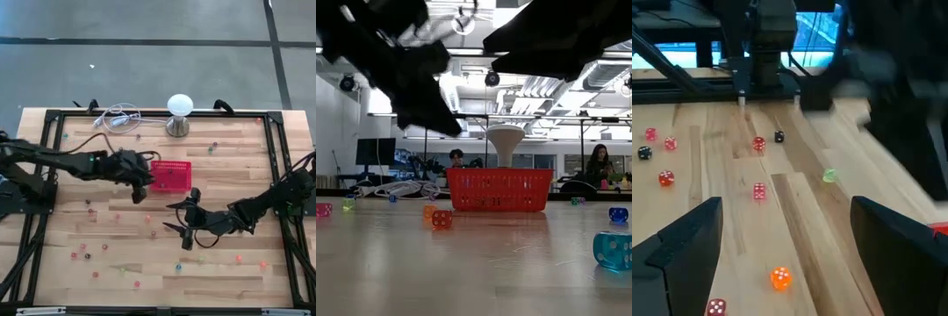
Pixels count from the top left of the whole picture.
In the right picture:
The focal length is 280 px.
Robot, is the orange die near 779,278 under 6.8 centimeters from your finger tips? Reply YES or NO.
NO.
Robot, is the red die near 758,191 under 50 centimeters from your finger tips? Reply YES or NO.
YES.
